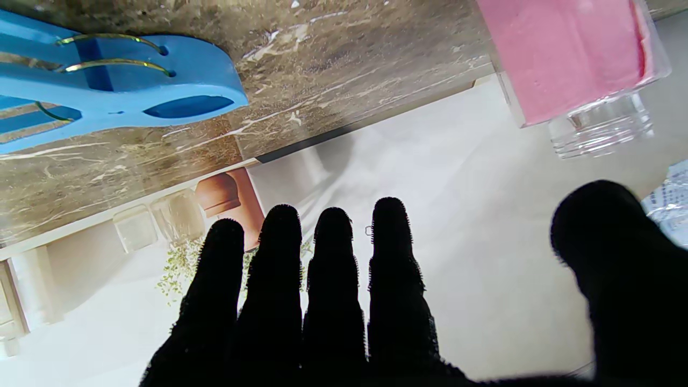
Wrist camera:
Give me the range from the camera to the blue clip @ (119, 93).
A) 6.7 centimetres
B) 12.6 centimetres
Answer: B) 12.6 centimetres
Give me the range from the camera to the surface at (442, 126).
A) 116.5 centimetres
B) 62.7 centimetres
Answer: B) 62.7 centimetres
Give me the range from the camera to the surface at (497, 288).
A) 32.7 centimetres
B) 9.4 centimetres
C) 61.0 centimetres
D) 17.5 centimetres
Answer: C) 61.0 centimetres
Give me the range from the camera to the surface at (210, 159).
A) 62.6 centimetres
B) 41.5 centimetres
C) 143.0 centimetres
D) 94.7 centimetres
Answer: B) 41.5 centimetres
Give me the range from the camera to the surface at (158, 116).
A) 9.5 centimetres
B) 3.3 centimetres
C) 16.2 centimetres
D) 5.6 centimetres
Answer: C) 16.2 centimetres
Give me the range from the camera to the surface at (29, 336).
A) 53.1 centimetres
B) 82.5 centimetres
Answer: A) 53.1 centimetres
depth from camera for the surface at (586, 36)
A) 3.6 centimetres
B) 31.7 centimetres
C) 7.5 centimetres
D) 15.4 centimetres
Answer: D) 15.4 centimetres
